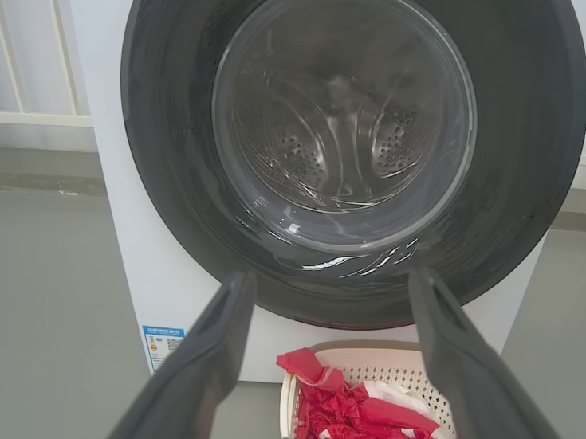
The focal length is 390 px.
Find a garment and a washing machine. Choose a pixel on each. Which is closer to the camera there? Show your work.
Garment: at (372, 437), depth ~ 56.9 cm
Washing machine: at (340, 82), depth ~ 46.7 cm
Comparison: 46.7 < 56.9
Closer to the camera: washing machine
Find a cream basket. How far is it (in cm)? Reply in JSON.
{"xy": [368, 361], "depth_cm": 63.2}
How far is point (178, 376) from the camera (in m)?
0.073
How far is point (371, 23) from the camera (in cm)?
41.8
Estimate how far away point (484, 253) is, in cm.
47.1
